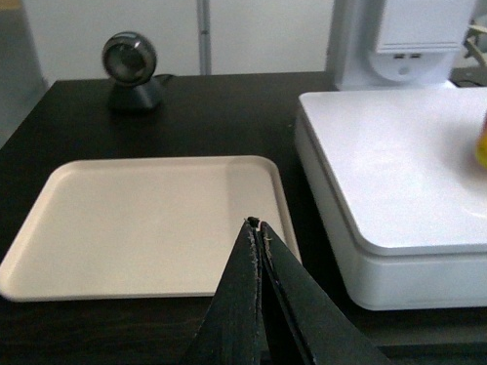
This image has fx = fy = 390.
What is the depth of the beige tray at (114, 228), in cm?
44.2
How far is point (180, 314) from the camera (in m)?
0.362
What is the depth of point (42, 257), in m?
0.421
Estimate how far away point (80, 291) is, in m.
0.383
